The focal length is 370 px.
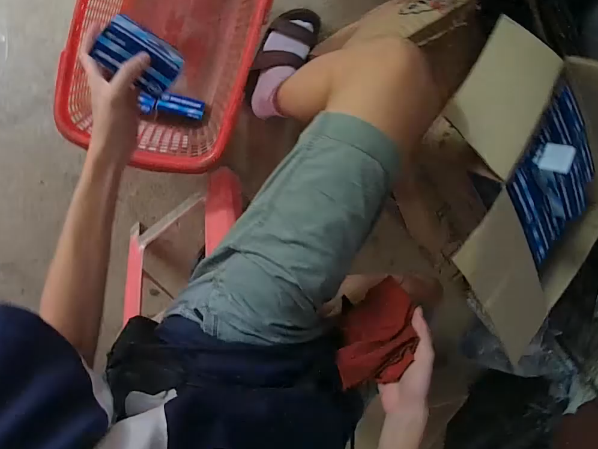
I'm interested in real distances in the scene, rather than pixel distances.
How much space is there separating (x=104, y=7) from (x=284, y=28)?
1.262 feet

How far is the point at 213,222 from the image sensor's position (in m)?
0.675

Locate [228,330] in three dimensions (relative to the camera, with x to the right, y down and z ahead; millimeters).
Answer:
(-68, 111, 367)

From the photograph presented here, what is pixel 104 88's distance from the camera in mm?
331

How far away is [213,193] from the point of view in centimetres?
75.6

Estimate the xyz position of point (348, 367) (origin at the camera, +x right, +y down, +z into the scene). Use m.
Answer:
(0.070, 0.177, 0.439)

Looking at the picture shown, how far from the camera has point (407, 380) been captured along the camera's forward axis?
41.1cm

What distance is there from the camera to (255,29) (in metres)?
0.536

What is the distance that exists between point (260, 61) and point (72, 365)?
27.32 inches

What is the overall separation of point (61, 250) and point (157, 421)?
0.211 metres

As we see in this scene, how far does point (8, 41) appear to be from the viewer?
0.577 metres

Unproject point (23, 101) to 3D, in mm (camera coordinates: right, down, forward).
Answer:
(-642, -290, 657)

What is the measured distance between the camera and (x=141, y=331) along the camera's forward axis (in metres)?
0.437

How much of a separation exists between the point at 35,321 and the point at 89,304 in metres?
0.081

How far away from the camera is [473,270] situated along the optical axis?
418mm

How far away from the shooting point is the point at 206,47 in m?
0.717

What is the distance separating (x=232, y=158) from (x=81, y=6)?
0.492m
